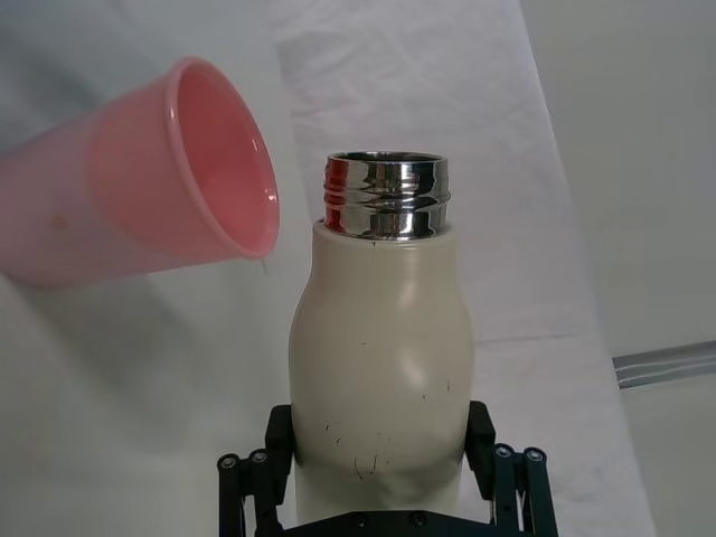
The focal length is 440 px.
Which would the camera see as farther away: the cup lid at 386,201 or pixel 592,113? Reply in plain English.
My answer is pixel 592,113.

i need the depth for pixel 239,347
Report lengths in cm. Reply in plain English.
Looks like 29.5 cm.

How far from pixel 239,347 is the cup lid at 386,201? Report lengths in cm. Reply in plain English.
Straight line: 20.3 cm.

